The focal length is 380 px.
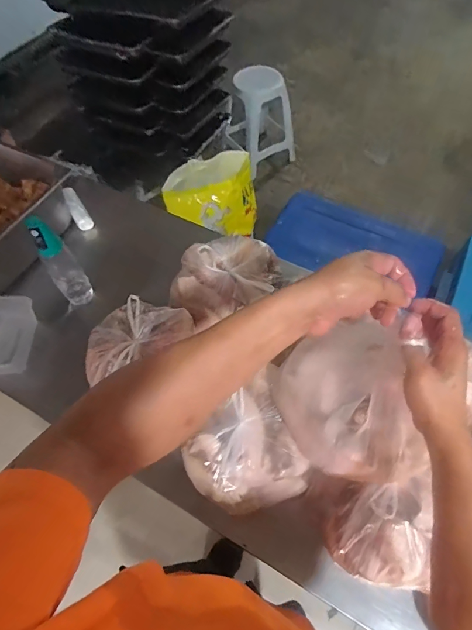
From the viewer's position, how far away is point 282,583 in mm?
1279

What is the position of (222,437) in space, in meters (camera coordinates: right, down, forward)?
(-0.022, 0.202, 0.602)

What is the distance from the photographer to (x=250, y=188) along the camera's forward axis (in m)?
1.48

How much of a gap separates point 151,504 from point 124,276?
1.03 meters

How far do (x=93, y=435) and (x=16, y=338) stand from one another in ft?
2.28

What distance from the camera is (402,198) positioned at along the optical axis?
2498 mm

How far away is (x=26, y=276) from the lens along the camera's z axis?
998 millimetres

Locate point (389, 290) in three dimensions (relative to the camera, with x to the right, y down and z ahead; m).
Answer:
(0.145, -0.021, 0.365)

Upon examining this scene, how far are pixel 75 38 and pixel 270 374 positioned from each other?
163.5 cm

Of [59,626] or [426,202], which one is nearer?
[59,626]

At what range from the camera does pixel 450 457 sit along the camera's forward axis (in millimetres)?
342

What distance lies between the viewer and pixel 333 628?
1.20 meters

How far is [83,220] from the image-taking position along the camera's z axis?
1.06 m

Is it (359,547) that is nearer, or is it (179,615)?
(179,615)

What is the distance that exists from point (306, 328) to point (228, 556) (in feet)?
4.19

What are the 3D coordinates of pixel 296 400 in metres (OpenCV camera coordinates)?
(0.090, 0.131, 0.556)

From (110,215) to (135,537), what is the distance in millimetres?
1381

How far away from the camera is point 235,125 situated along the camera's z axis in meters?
2.67

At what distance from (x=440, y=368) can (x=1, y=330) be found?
0.93 meters

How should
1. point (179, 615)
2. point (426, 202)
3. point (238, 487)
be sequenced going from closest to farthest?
point (179, 615)
point (238, 487)
point (426, 202)

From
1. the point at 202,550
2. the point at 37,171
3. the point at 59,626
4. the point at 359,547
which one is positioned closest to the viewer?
the point at 59,626

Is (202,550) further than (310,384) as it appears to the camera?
Yes

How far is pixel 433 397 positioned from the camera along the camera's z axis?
36.0 centimetres
